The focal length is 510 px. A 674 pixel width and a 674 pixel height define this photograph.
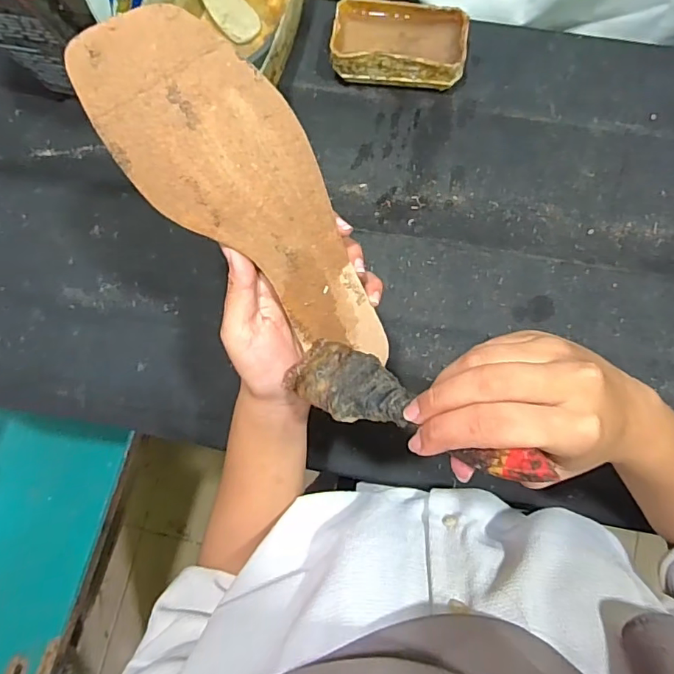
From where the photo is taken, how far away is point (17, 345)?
0.500 m

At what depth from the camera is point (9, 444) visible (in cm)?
77.3

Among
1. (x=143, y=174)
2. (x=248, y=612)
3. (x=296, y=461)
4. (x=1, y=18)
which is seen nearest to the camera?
(x=143, y=174)

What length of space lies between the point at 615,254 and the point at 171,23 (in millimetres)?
429

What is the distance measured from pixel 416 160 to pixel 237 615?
1.408 feet

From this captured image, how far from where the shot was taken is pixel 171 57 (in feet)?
0.796

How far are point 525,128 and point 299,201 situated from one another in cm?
32.7

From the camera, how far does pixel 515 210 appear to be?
1.649ft

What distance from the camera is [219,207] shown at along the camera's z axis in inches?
10.41

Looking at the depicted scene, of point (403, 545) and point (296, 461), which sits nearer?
point (403, 545)

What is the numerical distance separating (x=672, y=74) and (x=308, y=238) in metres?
0.450

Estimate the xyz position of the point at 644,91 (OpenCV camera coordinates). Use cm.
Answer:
(30.8, -24.5, 47.6)

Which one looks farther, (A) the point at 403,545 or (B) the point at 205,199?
(A) the point at 403,545

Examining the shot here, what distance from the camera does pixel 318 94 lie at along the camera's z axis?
508 mm

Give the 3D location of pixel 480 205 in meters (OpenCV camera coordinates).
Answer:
(0.148, -0.136, 0.509)

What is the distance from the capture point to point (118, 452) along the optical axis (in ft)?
2.472

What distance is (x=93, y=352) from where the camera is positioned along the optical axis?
1.621 ft

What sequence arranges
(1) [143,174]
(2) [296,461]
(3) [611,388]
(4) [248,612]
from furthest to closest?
(2) [296,461]
(4) [248,612]
(1) [143,174]
(3) [611,388]

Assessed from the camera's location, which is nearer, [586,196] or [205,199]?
[205,199]

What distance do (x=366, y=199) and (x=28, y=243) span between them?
333 mm

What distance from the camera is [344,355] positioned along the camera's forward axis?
289 mm

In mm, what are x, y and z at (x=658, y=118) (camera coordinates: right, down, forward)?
(316, -214, 469)

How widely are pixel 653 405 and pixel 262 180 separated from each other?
24.0 centimetres
